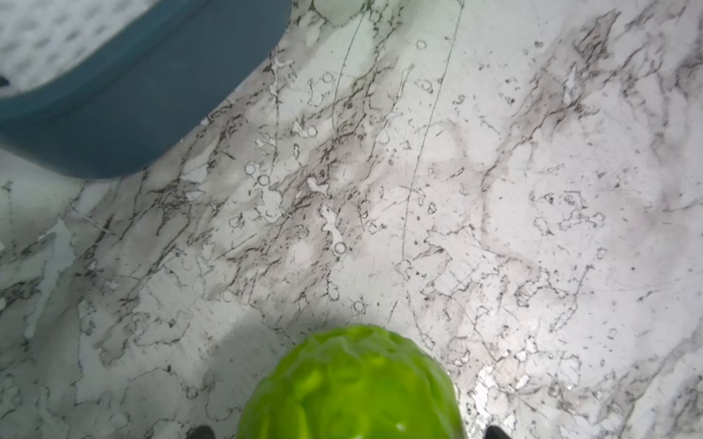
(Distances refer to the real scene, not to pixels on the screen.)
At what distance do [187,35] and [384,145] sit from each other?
92 mm

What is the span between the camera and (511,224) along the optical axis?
0.536ft

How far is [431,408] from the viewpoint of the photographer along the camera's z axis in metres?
0.08

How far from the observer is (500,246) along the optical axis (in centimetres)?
16.0

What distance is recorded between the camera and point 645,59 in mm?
198

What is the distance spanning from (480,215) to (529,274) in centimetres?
3.4

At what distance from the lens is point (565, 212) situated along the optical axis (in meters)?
0.17

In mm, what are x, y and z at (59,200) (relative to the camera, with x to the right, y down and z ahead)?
(-128, -7, 144)

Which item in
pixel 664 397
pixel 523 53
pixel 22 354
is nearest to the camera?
pixel 22 354

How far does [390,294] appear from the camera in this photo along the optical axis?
14.9 cm

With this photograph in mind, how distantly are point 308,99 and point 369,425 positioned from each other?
140mm

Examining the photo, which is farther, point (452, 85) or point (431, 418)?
point (452, 85)

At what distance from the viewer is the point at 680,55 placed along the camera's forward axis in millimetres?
201

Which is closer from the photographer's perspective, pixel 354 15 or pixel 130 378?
pixel 130 378

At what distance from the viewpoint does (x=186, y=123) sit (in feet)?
0.47

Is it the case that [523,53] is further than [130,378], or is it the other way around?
[523,53]

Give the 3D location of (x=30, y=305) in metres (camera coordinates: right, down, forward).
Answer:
(-0.133, 0.033, 0.131)

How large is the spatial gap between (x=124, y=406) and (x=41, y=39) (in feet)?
0.40

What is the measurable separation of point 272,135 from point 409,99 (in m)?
0.07

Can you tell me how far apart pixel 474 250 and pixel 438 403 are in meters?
0.09

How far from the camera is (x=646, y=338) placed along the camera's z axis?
156 mm

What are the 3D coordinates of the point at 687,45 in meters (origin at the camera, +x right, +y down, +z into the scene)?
(0.189, -0.091, 0.203)

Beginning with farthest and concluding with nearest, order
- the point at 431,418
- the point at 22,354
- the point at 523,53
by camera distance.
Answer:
the point at 523,53, the point at 22,354, the point at 431,418
